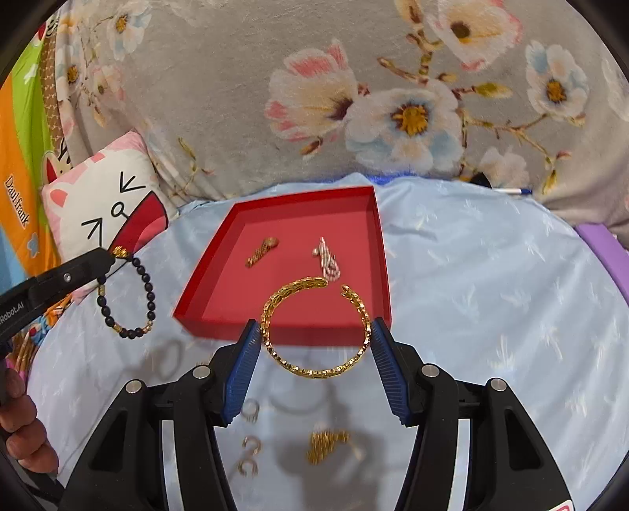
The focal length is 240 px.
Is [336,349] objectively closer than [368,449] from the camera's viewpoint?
No

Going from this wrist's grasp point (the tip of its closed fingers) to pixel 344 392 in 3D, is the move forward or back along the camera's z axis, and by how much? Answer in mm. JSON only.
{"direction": "forward", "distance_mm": 74}

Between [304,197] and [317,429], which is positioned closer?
[317,429]

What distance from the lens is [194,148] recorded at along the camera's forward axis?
0.459m

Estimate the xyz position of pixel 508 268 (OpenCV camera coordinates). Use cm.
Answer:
(26.5, 0.5, 25.9)

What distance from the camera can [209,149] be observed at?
1.501 feet

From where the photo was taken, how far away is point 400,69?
0.272 metres

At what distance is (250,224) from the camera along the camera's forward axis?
0.431 meters

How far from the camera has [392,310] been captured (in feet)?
0.856

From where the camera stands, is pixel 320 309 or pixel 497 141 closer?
pixel 320 309

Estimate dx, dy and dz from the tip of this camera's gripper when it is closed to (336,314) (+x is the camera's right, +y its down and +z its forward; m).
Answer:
(0.022, 0.020, 0.141)

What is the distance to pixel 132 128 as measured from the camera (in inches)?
17.95

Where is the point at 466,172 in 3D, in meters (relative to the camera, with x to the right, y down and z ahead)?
(0.303, -0.186, 0.399)

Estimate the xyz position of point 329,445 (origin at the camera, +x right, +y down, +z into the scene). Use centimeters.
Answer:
(1.1, 15.5, 16.6)

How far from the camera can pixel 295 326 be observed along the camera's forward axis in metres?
0.215

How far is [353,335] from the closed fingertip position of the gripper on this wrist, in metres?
0.098

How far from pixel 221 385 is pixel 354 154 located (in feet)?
1.485

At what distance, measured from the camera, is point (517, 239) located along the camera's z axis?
0.277m

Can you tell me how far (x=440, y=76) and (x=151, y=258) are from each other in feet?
2.109

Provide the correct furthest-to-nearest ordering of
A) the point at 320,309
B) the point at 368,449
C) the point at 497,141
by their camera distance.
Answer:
the point at 497,141, the point at 320,309, the point at 368,449

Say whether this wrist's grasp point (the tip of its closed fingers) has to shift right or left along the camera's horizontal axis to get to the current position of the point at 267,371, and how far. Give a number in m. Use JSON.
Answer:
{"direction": "left", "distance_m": 0.052}

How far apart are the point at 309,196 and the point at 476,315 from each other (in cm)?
29.9

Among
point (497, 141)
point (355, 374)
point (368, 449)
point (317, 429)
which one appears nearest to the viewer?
point (368, 449)

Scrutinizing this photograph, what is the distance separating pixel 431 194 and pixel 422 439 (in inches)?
16.11

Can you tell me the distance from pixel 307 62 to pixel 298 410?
1.542 feet

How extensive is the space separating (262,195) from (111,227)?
369mm

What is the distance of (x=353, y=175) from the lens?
1.438 feet
